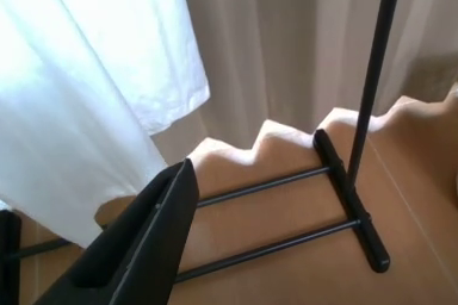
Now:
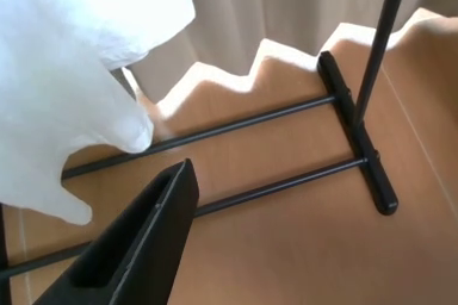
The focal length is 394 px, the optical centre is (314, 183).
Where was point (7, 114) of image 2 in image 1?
[64, 160]
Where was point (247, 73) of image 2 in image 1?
[251, 147]
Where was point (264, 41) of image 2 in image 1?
[266, 121]
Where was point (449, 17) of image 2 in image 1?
[428, 102]
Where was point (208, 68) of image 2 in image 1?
[216, 143]
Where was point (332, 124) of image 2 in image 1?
[327, 191]
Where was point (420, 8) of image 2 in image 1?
[402, 96]
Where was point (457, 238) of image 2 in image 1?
[448, 293]
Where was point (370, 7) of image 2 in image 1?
[357, 93]
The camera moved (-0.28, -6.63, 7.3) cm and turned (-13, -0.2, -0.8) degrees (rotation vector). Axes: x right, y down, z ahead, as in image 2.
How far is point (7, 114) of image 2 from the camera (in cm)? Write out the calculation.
Match in image 1: (64, 160)
Lens distortion: small
Corrected for the turn = (64, 160) rotated by (13, 0.2, 0.8) degrees = (57, 64)
Shift in x = 57 - 7 = 50 px
Pixels from centre = 57 - 314 = -257 px
Depth = (focal length * move right - pixels from centre * move ahead) / shift = (394 * (-0.28) - (-257) * 7.3) / 50 = (-110.32 - (-1876.1)) / 50 = 1765.78 / 50 = 35.3 cm
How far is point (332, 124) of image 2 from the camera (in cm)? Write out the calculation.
Match in image 1: (327, 191)
Lens distortion: small
Corrected for the turn = (327, 191) rotated by (13, 0.2, 0.8) degrees = (329, 101)
Shift in y = 101 - 124 = -23 px
Pixels from centre = 101 - 183 = -82 px
Depth = (focal length * move down - pixels from centre * move ahead) / shift = (394 * (-6.63) - (-82) * 7.3) / (-23) = (-2612.22 - (-598.6)) / (-23) = -2013.62 / (-23) = 87.5 cm
